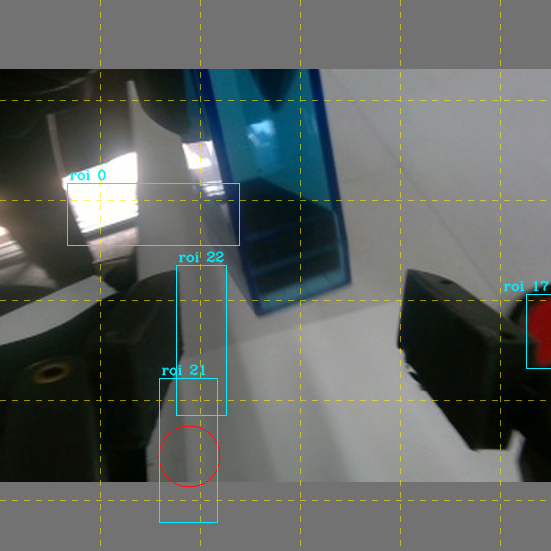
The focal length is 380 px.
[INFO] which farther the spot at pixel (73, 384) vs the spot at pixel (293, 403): spot at pixel (293, 403)
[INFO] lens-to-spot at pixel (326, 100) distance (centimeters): 33.2
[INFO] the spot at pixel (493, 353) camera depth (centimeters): 6.9
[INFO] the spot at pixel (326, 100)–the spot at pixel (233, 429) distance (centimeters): 28.2
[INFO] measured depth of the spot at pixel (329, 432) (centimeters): 17.8
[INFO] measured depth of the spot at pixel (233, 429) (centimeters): 18.5
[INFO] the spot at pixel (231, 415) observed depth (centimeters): 18.9
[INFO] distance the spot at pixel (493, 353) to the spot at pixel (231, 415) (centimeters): 14.6
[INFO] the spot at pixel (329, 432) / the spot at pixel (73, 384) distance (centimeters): 14.2
